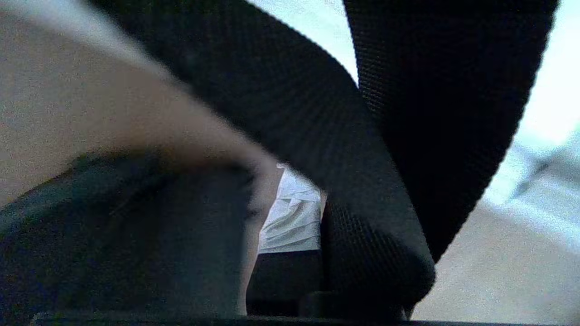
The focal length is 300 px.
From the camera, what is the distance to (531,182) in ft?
1.504

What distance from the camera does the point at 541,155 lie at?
18.14 inches

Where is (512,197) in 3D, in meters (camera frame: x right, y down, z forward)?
(0.359, 0.051, 0.473)

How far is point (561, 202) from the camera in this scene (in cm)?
43.1

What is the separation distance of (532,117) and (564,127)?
96 mm

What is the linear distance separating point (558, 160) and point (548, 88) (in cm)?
13.1

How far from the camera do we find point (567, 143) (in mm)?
464

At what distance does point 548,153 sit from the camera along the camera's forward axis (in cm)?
46.2

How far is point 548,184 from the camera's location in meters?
0.443

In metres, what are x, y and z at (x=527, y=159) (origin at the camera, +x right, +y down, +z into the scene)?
(0.371, -0.011, 0.458)

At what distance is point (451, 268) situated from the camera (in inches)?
25.11

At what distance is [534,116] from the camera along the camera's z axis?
41.4 cm

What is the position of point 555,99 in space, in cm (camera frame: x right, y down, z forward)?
(37.8, -9.6, 41.7)

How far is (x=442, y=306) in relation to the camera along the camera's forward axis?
69.5 cm
